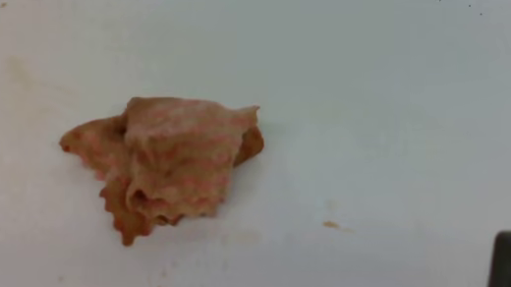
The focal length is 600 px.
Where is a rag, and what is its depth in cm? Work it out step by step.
Position in the image: (167, 161)
Edge pixels: (100, 192), (255, 115)
Apparent span = √((255 - 100)² + (192 - 115)²) = 173 px
True span ≈ 8.9 cm
Depth = focal length · true span / apparent span = 600 · 8.9 / 173 = 30.9 cm
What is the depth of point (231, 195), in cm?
31.2
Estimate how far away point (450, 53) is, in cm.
41.9
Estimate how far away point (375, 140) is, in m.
0.349
